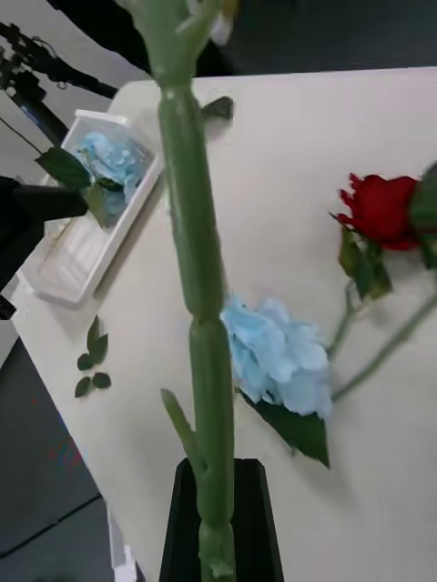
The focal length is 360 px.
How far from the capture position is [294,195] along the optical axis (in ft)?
1.594

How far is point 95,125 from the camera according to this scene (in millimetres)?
745

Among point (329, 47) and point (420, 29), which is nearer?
point (420, 29)

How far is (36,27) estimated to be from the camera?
1873 mm

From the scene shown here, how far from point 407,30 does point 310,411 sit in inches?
62.59

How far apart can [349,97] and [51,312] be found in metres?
0.731

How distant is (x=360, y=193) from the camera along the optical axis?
351mm

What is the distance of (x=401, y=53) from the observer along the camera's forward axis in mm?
1300

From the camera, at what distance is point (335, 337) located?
0.390 m

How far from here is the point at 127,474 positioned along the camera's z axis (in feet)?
1.722

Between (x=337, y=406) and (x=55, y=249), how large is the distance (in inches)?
29.88

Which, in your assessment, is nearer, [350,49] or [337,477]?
[337,477]

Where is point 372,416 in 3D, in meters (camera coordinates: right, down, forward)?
(0.154, 0.121, 0.344)

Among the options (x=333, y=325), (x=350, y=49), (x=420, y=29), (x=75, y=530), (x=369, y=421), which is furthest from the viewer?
(x=75, y=530)

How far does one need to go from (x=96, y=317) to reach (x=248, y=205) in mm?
371

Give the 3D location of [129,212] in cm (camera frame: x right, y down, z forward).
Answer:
(-15.9, -15.1, 67.6)

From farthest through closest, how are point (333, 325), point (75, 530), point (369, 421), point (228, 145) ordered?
1. point (75, 530)
2. point (228, 145)
3. point (333, 325)
4. point (369, 421)

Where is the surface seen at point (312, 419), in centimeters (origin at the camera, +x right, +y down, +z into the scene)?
(9.1, 11.8, 32.8)

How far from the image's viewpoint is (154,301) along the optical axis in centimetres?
60.6

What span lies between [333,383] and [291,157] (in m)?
0.318

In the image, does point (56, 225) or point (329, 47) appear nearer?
point (56, 225)

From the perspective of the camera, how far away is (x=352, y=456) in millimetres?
344

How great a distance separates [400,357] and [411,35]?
58.48 inches
